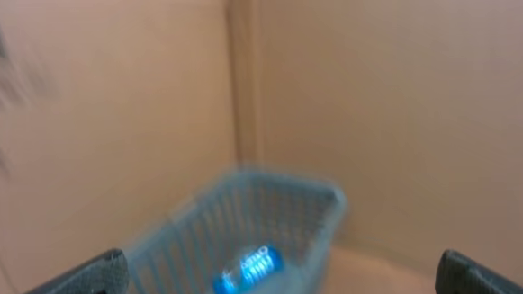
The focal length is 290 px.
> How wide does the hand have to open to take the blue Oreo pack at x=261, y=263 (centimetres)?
Around 7.1 cm
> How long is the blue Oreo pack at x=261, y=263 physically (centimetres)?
Around 18.7 cm
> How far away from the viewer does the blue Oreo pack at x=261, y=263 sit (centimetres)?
Around 74.1 cm
